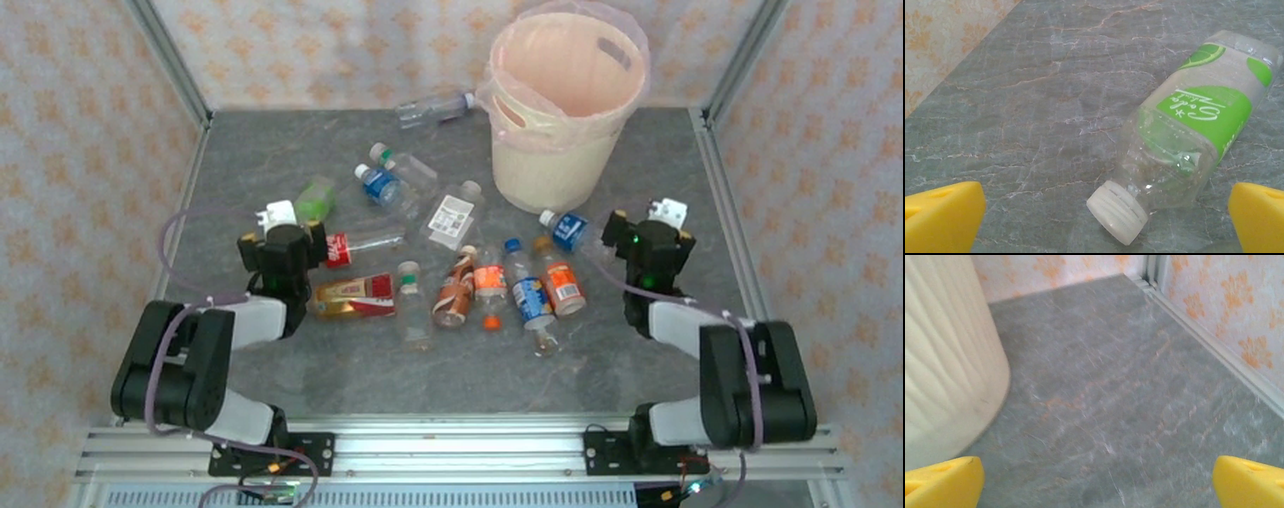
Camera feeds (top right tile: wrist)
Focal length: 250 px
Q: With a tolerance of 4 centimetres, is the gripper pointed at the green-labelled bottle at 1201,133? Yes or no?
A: no
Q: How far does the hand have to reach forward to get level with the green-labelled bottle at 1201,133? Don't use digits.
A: four centimetres
